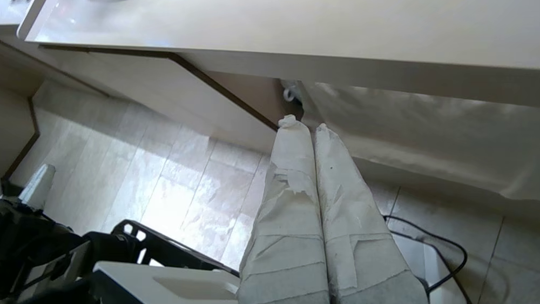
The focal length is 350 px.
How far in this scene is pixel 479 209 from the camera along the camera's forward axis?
106.0 cm

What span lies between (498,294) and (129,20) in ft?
4.030

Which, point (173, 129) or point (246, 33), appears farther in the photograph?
point (173, 129)

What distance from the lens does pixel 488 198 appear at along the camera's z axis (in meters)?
0.857

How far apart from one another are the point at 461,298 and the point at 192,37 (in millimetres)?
940

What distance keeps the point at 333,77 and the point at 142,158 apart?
199.0 cm

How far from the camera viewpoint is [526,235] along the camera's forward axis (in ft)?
3.198

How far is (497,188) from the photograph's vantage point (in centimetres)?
71.3

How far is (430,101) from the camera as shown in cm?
69.5

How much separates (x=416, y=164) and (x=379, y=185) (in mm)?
457

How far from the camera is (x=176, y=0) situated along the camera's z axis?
72.8 centimetres

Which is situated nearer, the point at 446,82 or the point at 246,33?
the point at 446,82

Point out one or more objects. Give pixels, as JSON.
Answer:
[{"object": "black cable", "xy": [465, 255]}]

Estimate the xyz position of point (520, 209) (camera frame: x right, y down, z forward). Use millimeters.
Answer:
(635, 145, 857)

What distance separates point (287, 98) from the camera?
3.187 feet

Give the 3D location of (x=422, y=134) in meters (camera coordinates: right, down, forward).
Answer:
(0.345, -0.040, 0.782)

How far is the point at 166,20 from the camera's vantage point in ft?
2.389

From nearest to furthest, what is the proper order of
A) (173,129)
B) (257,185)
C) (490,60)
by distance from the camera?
(490,60)
(257,185)
(173,129)
